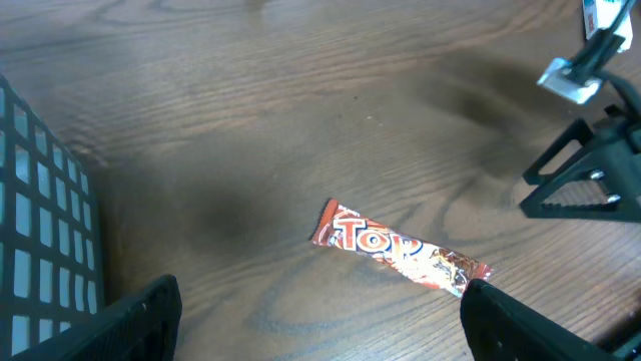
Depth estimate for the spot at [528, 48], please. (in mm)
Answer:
514 millimetres
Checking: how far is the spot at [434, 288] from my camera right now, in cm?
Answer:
33.6 centimetres
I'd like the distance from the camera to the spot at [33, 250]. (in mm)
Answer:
192 millimetres
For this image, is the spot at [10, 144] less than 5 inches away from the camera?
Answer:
no
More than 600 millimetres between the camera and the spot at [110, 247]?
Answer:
no
